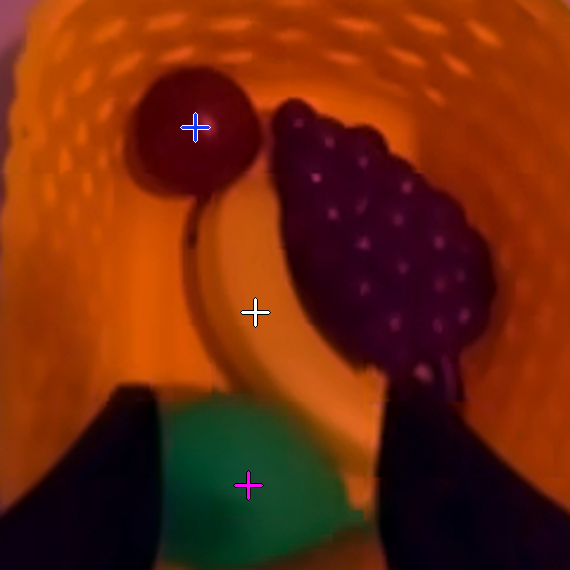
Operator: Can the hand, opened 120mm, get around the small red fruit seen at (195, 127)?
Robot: yep
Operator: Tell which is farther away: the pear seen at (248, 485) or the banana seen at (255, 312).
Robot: Probably the banana.
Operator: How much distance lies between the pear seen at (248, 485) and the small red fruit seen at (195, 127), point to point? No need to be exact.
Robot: My estimate is 140mm.
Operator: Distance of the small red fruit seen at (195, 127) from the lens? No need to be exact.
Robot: About 360mm from the camera.
